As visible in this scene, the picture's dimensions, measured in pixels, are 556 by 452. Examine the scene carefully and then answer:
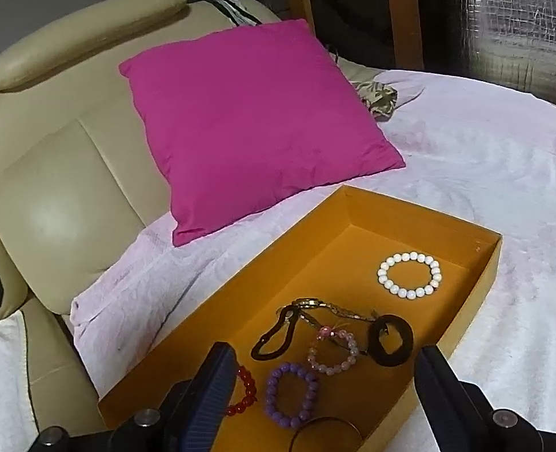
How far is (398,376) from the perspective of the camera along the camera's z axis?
0.861 ft

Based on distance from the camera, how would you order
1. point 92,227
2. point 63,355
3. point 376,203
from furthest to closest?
1. point 92,227
2. point 63,355
3. point 376,203

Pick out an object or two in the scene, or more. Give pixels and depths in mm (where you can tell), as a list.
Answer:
- orange tray (465, 314): 250 mm
- purple bracelet (292, 394)

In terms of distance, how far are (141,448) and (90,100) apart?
2.345ft

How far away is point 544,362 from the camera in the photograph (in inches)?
8.87

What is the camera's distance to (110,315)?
0.460 metres

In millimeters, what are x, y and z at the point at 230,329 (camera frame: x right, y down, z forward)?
(-50, 106, 350)

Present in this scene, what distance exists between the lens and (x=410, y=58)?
0.855 metres

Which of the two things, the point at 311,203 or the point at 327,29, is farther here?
the point at 327,29

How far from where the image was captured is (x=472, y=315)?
27.6 centimetres

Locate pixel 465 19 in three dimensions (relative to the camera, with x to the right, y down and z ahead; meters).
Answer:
(0.544, -0.652, 0.828)

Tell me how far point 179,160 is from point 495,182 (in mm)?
481

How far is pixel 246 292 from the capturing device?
35.4cm

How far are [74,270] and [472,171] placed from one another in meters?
0.675

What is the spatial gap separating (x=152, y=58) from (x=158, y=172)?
209 millimetres

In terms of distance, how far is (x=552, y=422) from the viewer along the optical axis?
18.1 cm

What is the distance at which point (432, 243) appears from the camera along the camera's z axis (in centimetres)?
35.3

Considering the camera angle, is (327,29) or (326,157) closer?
(326,157)
